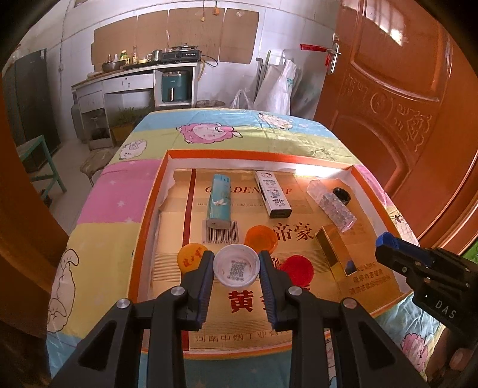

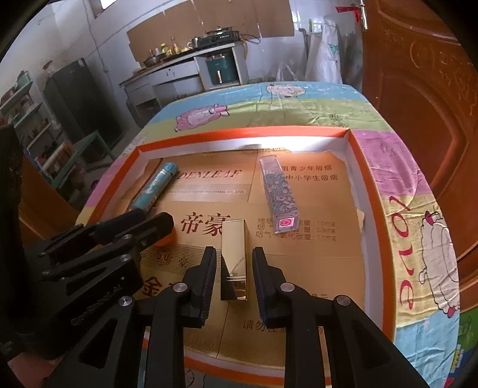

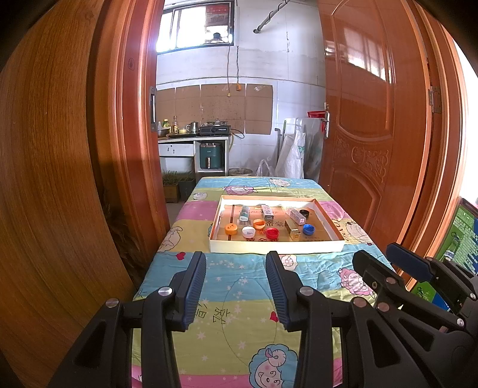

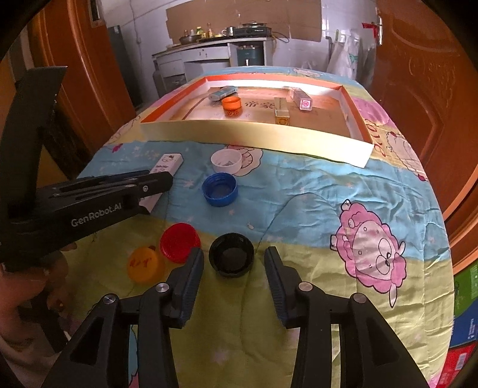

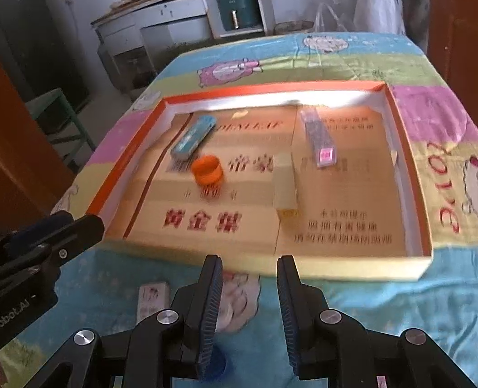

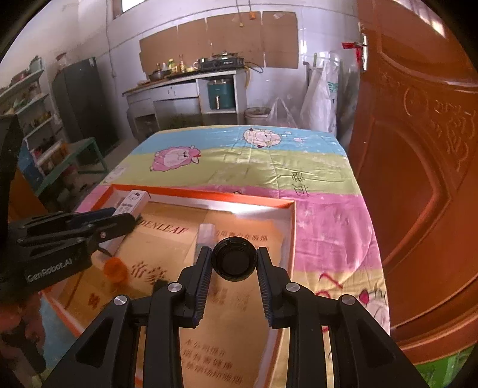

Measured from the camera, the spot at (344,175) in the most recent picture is 28.8 cm away.
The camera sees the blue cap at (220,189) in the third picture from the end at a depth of 16.5 cm.
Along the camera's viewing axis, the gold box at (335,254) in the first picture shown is 16.0 cm out.
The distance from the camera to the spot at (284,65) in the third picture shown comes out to 172.2 cm.
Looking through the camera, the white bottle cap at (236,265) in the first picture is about 12.0 cm away.
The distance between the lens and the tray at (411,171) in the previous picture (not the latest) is 19.9 cm.
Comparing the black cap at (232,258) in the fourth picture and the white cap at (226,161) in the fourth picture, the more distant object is the white cap.
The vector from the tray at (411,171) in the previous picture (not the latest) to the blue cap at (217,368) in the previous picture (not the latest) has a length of 21.1 cm.
